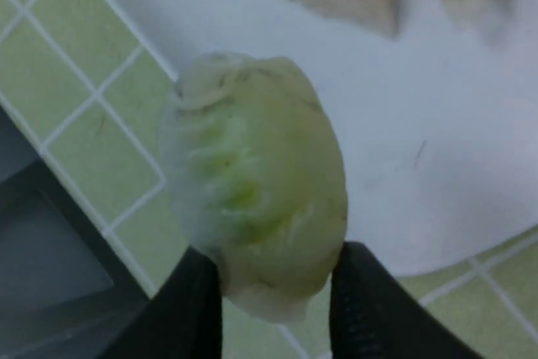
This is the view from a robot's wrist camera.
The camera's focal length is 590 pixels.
To pick up the pale green dumpling seen at (250, 154), how wide is it across? Report lengths in centimetres.
Answer: 3.3
Give an estimate of the distance between the plate seen at (490, 129) and the pale green dumpling seen at (250, 154). Report lengths in centimetres.
Answer: 11.6
How much distance separates the camera from the plate seen at (490, 129)? Report lengths in centimetres.
Answer: 18.6
What length does the pale green dumpling seen at (250, 154) have? Report lengths in centimetres.
Answer: 5.3
